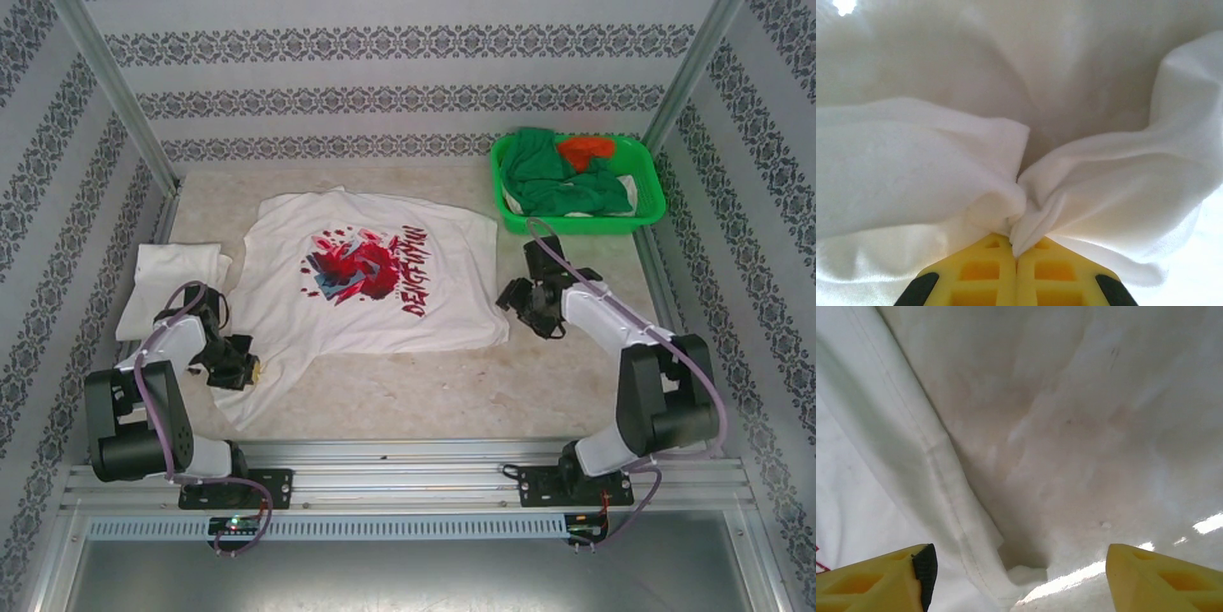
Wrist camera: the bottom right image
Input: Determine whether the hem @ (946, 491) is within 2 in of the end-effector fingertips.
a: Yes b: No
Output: b
